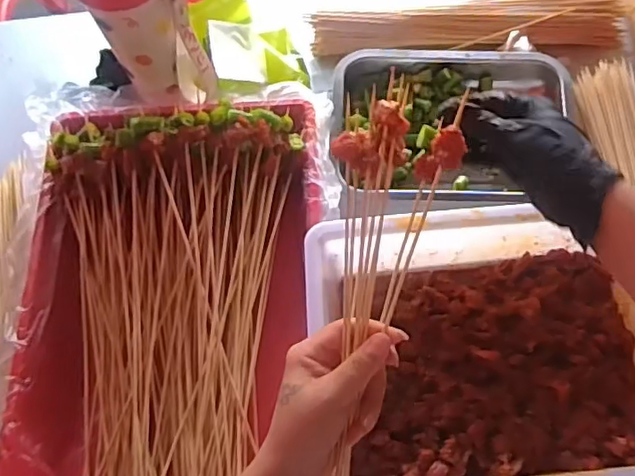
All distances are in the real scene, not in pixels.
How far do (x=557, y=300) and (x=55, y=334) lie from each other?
0.46 meters

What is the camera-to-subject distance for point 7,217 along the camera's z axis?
625 millimetres

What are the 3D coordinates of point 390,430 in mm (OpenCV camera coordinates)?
(62, 165, 466)

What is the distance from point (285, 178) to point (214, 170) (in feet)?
0.23

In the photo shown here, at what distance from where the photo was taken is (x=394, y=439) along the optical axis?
0.46m

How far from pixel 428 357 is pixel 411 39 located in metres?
0.38

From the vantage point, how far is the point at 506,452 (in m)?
0.46

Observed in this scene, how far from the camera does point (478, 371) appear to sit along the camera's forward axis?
19.93 inches

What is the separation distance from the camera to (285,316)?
539 millimetres

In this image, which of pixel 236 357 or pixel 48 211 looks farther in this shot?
pixel 48 211

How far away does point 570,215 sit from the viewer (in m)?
0.40

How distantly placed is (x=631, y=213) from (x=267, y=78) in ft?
1.31

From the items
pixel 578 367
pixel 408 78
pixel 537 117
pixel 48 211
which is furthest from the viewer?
pixel 408 78

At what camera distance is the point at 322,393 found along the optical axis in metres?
0.37

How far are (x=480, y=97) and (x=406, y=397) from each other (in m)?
0.26

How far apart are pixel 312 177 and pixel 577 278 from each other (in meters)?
0.28

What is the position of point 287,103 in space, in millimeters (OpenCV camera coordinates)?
(-27, -132, 572)

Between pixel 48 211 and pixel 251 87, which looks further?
pixel 251 87

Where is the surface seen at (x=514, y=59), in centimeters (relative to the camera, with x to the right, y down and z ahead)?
(22.1, -19.9, 61.8)

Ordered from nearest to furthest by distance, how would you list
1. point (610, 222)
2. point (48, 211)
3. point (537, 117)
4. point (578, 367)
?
point (610, 222) → point (537, 117) → point (578, 367) → point (48, 211)

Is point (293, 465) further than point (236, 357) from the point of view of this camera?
No

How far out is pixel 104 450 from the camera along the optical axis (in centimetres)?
47.4

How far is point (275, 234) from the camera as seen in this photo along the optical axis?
543 mm
